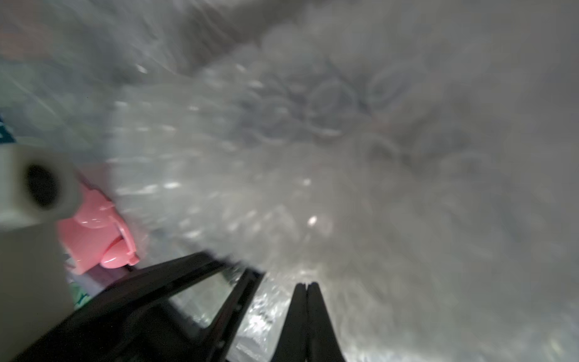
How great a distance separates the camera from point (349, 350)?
137mm

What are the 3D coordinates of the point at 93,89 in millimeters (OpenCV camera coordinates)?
(-135, -59, 147)

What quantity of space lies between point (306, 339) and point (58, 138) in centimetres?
28.0

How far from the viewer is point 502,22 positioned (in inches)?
2.13

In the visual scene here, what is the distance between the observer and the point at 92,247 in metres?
0.22

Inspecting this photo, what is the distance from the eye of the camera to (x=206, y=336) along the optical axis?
0.354ft

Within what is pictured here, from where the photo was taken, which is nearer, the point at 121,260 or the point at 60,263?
the point at 60,263

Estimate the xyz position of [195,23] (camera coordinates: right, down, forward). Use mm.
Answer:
(-42, -65, 93)

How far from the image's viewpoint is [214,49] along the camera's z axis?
3.84 inches

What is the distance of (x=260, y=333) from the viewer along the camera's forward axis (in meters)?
0.18

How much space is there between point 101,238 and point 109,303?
0.609ft

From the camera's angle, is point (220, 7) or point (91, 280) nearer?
point (220, 7)

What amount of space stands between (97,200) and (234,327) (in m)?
0.20

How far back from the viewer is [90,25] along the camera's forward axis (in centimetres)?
12.1

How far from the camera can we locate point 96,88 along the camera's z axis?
144mm

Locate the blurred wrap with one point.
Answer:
(284, 171)

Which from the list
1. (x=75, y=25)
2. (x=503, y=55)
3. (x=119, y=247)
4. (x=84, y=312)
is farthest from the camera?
(x=119, y=247)

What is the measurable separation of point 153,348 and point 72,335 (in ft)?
0.10
